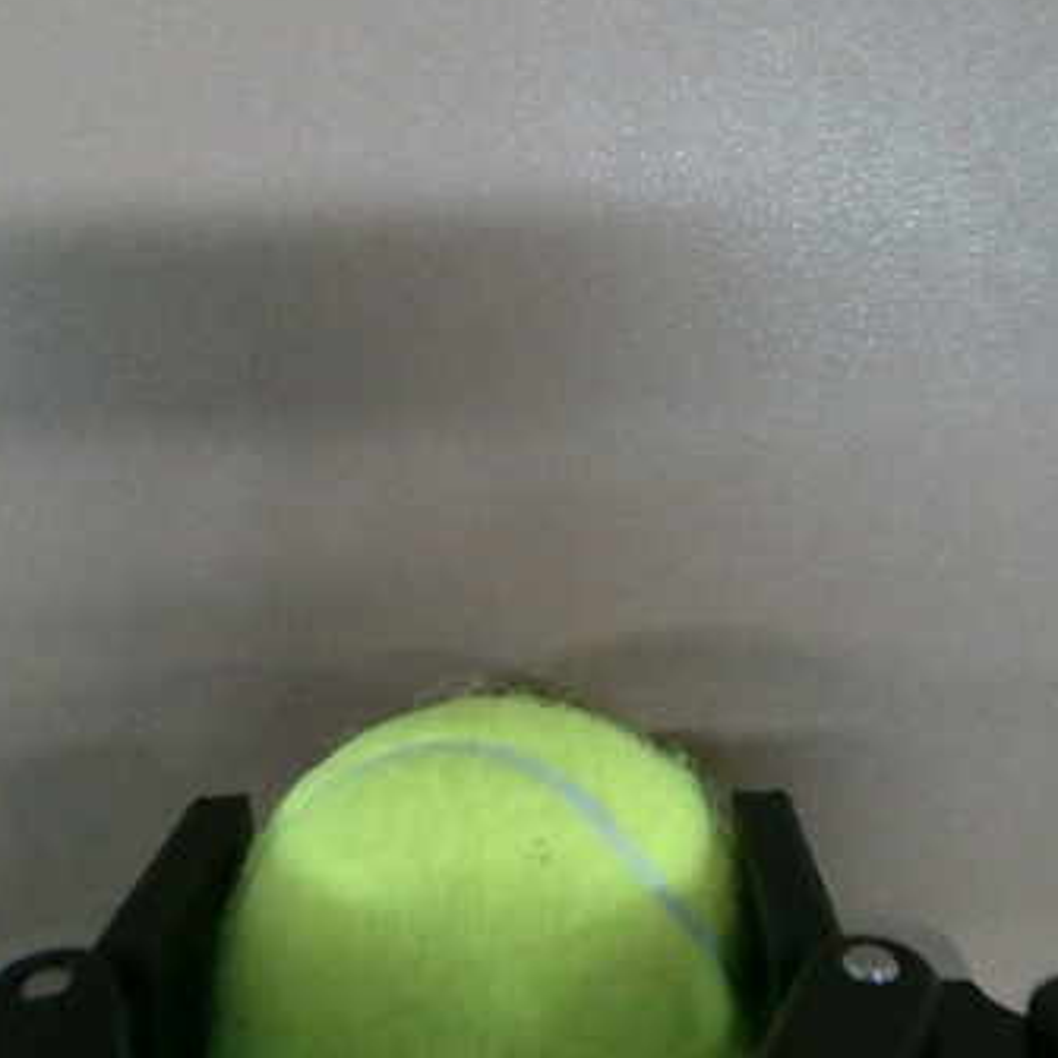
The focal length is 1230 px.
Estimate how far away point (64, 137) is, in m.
0.162
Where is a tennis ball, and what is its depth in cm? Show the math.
Position in the image: (484, 923)
Edges: (225, 928), (737, 928)
Size in the image = 737 − 225 = 512 px
True size ≈ 5.6 cm
Depth = focal length × true size / size in the image = 1230 × 5.6 / 512 = 13.5 cm
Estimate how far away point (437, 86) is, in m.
0.162
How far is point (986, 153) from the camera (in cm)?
16.3
